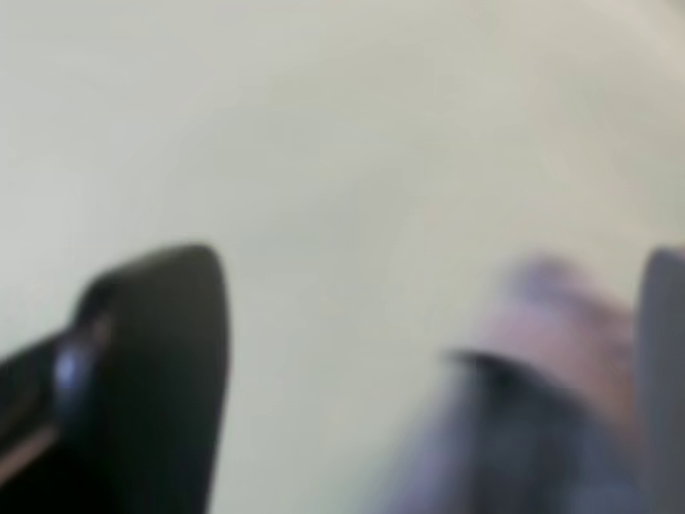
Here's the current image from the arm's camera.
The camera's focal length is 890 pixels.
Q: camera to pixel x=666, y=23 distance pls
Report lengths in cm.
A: approximately 27.4cm
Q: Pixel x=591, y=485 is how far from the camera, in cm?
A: approximately 21.4cm
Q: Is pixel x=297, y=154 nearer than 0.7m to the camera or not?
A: yes
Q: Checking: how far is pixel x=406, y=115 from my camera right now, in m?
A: approximately 0.281m
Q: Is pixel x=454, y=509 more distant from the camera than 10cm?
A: yes
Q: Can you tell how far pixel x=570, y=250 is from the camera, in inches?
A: approximately 9.9in
